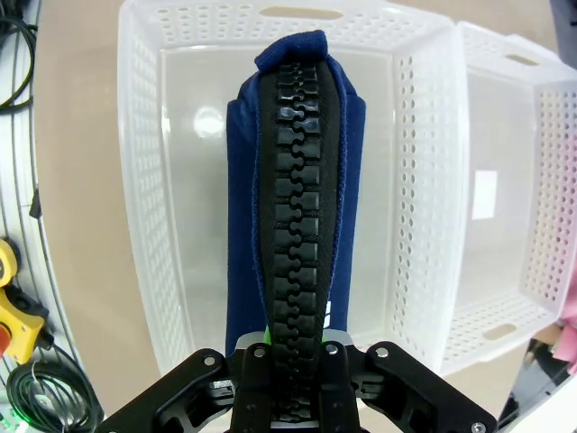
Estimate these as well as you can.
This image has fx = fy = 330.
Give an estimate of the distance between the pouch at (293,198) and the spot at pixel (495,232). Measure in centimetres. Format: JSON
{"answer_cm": 32.8}
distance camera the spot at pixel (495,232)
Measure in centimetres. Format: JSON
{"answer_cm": 31.9}
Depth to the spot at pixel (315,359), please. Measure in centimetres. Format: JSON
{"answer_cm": 9.5}
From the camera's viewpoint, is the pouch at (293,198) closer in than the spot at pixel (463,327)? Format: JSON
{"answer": true}
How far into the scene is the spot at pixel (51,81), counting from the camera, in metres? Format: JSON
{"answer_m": 0.191}
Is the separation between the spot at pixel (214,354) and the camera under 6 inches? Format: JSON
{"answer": true}
